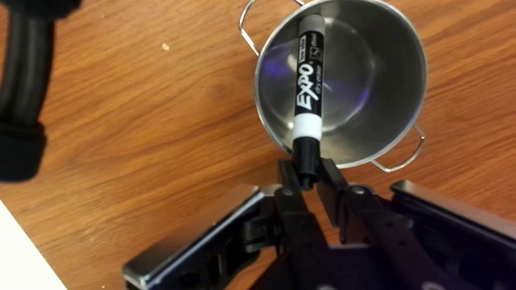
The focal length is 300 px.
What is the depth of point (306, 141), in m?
0.165
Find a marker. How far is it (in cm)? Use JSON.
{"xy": [307, 130], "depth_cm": 16.8}
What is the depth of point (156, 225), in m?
0.278
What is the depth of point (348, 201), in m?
0.120
